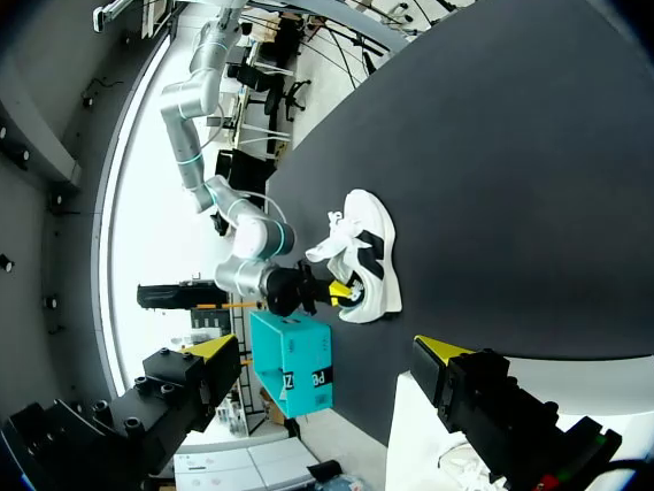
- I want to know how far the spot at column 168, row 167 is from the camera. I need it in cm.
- 292 cm.
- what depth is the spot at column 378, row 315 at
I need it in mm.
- 452 mm.
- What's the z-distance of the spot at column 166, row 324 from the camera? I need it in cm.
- 272 cm.
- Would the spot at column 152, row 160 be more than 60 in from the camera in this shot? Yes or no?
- Yes.
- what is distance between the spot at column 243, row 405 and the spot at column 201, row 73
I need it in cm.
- 359 cm.
